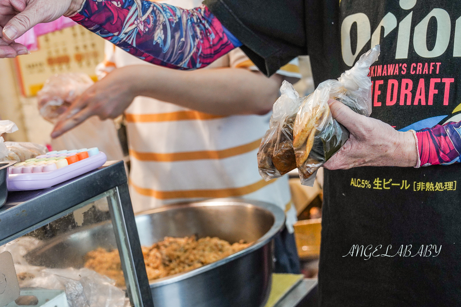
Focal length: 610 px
Operator: depth of the purple plastic tray seen at (54, 174)
Robot: roughly 1.124 meters
Operator: Range to the plastic tray with compartments seen at (53, 169)?
Robot: roughly 1.136 meters
